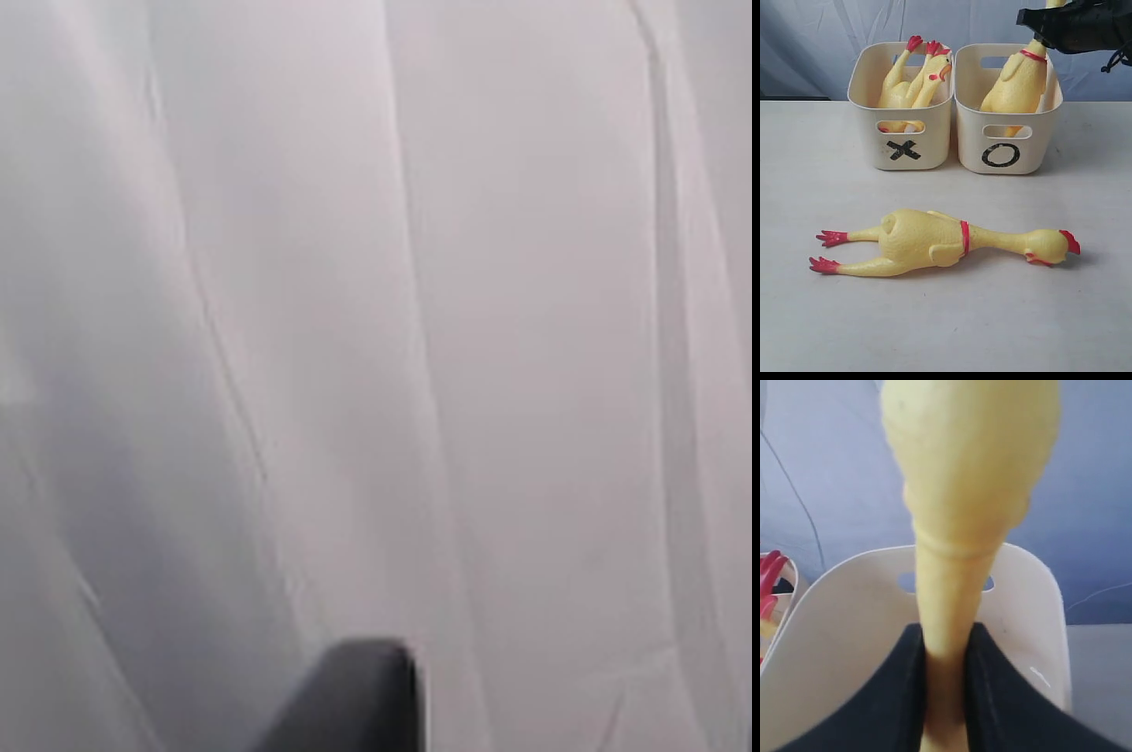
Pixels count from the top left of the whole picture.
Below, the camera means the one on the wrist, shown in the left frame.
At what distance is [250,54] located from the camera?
2.758 ft

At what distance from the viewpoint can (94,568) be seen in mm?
956

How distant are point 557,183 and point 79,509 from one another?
30.4 centimetres

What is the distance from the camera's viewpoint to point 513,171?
2.694ft

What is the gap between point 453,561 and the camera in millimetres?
870

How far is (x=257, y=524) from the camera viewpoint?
35.21 inches

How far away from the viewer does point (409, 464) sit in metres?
0.864

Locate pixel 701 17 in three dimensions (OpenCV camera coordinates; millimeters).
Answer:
(143, -159, 788)

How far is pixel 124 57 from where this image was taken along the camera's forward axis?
33.68 inches

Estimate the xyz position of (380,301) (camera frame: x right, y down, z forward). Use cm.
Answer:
(0.2, -3.5, 85.0)

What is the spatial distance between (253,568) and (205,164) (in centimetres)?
19.8

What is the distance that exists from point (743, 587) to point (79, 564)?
1.118 feet

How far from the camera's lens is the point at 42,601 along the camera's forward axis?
97.1 cm

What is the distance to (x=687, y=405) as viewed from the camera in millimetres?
827

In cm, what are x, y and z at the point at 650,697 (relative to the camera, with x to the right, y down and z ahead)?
(13.0, 15.2, 86.2)
